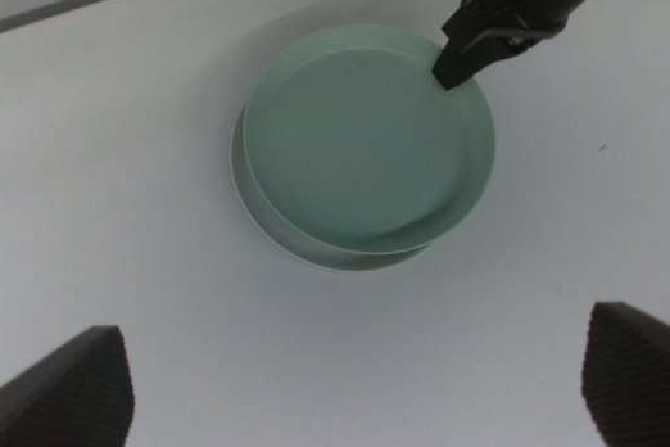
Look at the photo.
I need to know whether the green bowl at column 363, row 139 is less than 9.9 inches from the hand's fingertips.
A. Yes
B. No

B

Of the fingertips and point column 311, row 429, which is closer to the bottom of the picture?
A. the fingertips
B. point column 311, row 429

B

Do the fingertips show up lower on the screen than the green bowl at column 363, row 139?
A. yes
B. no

A

